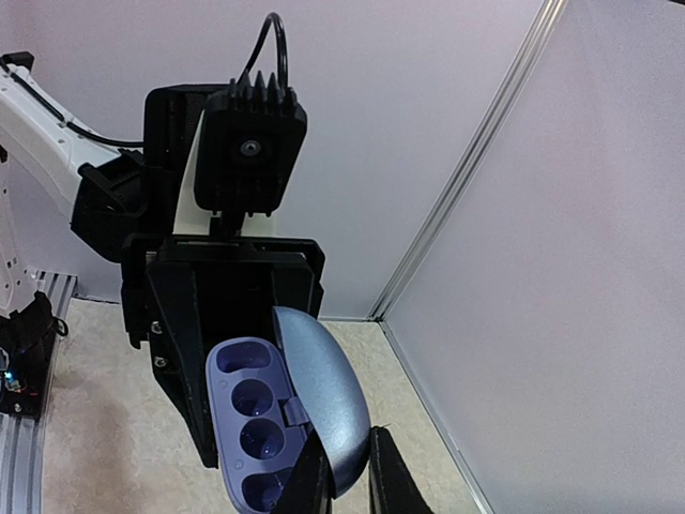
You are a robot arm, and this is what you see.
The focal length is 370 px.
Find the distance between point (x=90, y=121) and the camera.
That's 0.449 m.
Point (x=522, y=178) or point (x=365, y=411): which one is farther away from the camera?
Point (x=522, y=178) is the farther one.
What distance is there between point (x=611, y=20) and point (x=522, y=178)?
About 0.370 m, straight-line.
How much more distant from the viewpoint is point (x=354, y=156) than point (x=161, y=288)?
Just about 0.527 m.
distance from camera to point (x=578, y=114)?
Point (x=578, y=114) sits about 0.529 m away.
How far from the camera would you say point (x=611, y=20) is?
About 0.446 m.
